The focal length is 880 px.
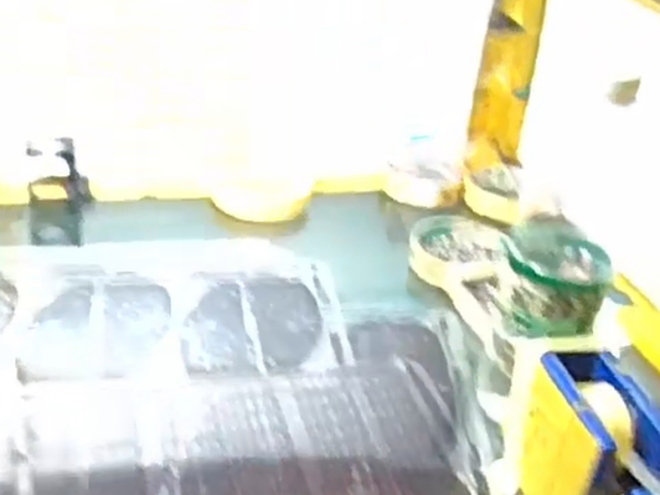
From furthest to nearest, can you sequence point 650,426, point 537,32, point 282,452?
point 537,32, point 282,452, point 650,426

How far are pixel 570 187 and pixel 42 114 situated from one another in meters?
0.50

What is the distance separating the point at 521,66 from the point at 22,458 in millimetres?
637

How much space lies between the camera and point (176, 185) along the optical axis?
80.7 cm

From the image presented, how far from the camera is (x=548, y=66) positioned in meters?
0.82

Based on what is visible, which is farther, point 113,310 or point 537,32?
point 537,32

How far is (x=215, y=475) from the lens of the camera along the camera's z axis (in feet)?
1.58

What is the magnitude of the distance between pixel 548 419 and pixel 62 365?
0.998 feet

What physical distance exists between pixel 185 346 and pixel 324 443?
0.13 meters

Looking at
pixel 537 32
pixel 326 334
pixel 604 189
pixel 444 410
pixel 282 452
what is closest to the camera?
pixel 282 452

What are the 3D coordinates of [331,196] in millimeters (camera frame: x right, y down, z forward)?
(2, -48, 839)

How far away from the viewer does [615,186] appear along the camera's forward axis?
750 millimetres

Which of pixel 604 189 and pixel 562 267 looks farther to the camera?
pixel 604 189

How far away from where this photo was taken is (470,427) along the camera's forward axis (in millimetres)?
543

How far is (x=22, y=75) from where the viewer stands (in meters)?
0.86

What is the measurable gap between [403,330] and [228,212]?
9.78 inches

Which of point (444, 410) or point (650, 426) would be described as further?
point (444, 410)

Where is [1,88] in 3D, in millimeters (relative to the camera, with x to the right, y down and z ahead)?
(-319, -154, 854)

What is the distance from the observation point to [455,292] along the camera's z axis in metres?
0.69

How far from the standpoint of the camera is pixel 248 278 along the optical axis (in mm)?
688

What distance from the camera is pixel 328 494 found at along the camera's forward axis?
1.571ft

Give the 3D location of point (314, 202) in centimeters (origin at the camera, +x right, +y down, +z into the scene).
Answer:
(-1.5, -4.2, 83.2)

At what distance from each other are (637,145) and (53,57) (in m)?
0.55
